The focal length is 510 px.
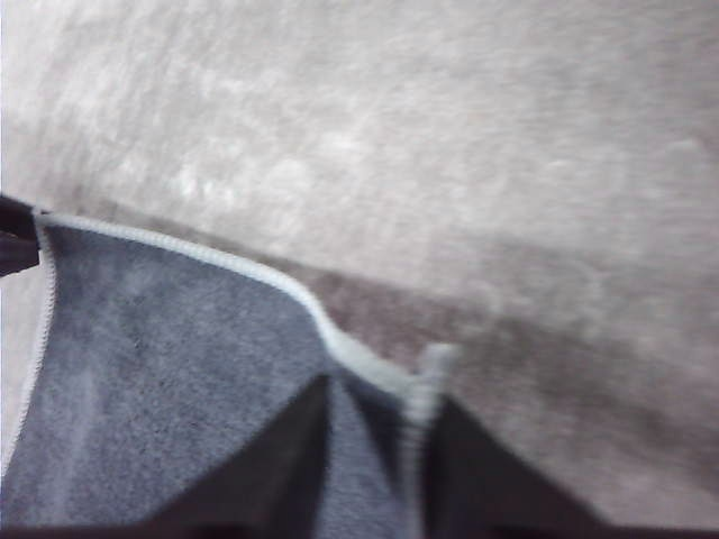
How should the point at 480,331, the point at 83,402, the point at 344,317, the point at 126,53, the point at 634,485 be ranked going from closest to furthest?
the point at 634,485
the point at 480,331
the point at 344,317
the point at 83,402
the point at 126,53

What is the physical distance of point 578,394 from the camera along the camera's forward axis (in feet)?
0.384

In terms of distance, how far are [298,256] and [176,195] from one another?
0.084 meters

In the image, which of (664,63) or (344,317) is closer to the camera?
(664,63)

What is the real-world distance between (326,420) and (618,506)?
0.212 feet

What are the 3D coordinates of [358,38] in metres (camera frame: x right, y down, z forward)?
(-0.004, -0.082, 0.182)

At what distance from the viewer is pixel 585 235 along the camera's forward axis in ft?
0.405

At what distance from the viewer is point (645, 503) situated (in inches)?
4.15

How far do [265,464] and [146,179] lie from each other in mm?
202

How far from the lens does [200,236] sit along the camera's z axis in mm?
212

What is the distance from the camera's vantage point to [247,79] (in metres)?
0.216

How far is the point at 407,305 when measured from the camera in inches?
5.81

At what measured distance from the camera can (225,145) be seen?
216 mm

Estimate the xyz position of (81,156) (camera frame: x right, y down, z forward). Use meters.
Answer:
(-0.164, -0.064, 0.292)

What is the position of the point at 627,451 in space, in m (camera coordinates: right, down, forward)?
(0.055, 0.039, 0.109)

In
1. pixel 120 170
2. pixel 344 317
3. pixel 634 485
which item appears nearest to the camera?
pixel 634 485

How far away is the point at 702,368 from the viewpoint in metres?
0.105

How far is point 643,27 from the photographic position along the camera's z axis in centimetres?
12.6

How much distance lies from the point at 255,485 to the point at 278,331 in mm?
101

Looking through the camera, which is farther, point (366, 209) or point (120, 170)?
point (120, 170)

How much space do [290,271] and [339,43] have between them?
0.086m

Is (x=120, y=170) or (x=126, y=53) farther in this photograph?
(x=126, y=53)

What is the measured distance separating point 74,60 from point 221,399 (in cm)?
27.0
